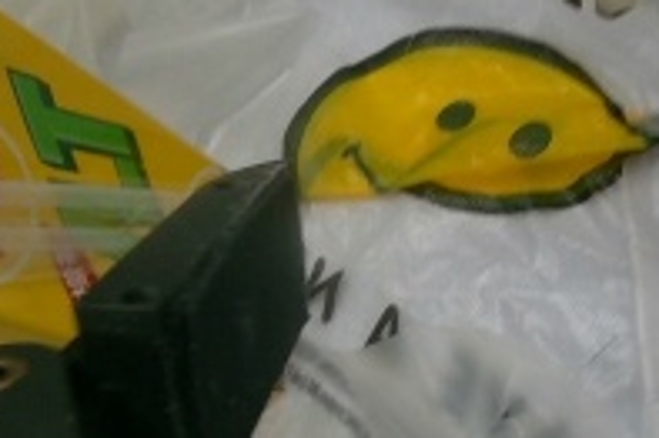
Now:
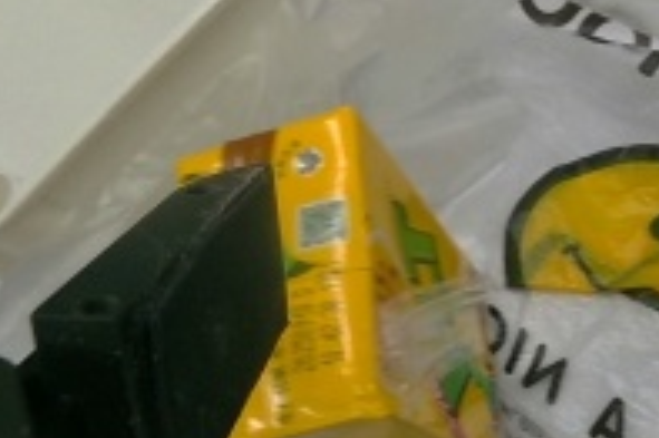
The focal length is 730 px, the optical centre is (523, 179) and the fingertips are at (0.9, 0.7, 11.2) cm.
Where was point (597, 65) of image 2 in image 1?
out of view
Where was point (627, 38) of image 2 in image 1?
out of view
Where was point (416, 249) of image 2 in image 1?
[75, 134]
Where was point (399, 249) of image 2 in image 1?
[21, 123]
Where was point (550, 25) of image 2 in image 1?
out of view
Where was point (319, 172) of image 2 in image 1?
out of view
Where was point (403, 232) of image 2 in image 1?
[37, 109]
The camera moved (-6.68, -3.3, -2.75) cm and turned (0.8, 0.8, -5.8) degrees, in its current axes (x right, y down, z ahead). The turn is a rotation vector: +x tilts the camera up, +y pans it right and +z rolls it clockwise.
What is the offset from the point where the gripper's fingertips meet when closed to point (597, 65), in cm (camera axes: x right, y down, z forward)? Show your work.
In image 1: out of view, so can't triangulate
Depth ≈ 25.7 cm
Right of the camera = (x − centre x) × depth / focal length = (597 − 523) × 25.7 / 730 = 2.6 cm
Down from the camera = (y − centre y) × depth / focal length = (65 − 179) × 25.7 / 730 = -4.0 cm
Offset = (right, down, depth) − fingertips = (2.6, -4.0, 25.7) − (0.9, 0.7, 11.2) = (1.7, -4.7, 14.5) cm
Between the fingers? no
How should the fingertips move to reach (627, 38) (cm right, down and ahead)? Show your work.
In image 1: out of view, so can't triangulate
Depth ≈ 25.1 cm
Right of the camera = (x − centre x) × depth / focal length = (627 − 523) × 25.1 / 730 = 3.6 cm
Down from the camera = (y − centre y) × depth / focal length = (38 − 179) × 25.1 / 730 = -4.8 cm
Offset = (right, down, depth) − fingertips = (3.6, -4.8, 25.1) − (0.9, 0.7, 11.2) = (2.7, -5.5, 13.9) cm
Between the fingers? no
